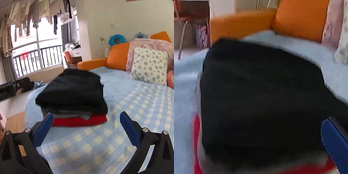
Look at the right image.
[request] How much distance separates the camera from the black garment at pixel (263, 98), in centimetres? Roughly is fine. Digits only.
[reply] 28
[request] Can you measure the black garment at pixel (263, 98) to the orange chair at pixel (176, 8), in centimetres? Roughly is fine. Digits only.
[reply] 180
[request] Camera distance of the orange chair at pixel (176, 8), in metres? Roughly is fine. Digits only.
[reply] 1.65
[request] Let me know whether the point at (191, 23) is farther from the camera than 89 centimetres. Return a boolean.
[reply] True
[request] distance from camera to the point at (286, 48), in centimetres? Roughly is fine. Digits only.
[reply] 96
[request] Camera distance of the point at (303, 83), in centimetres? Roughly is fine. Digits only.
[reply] 34
